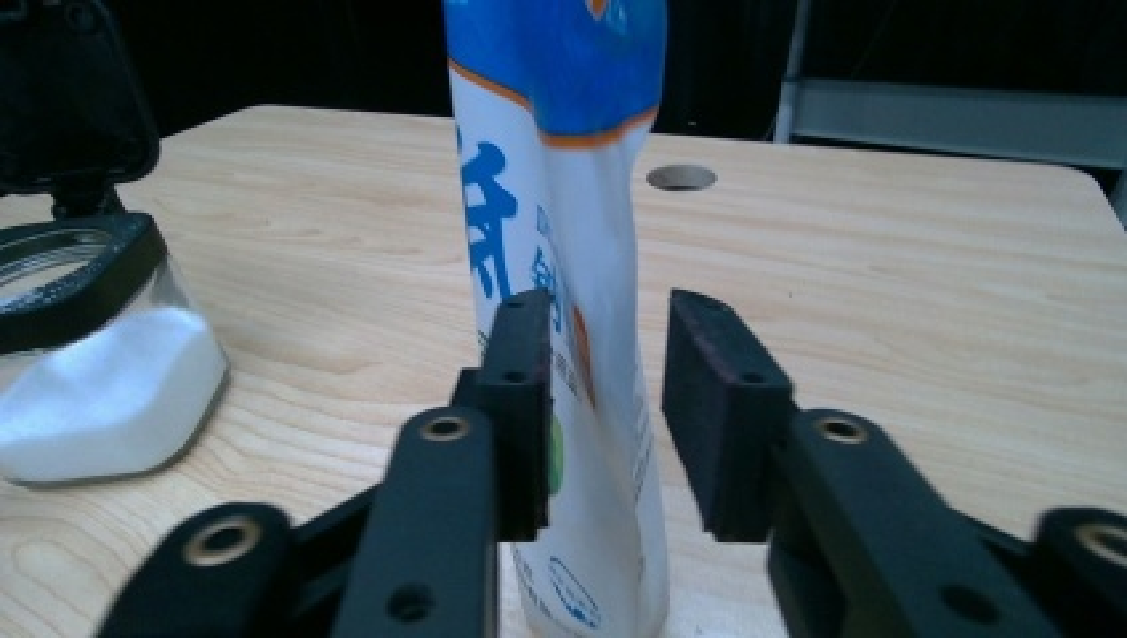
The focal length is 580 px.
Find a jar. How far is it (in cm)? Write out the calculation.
Location: (110, 352)
Edge pixels: (114, 216), (114, 474)
Apparent size = 474 - 216 = 258 px
Real size: about 10.0 cm
Distance = focal length * real size / apparent size = 580 * 10.0 / 258 = 22.5 cm
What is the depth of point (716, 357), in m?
0.08
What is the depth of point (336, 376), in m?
0.27
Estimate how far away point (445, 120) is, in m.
0.57
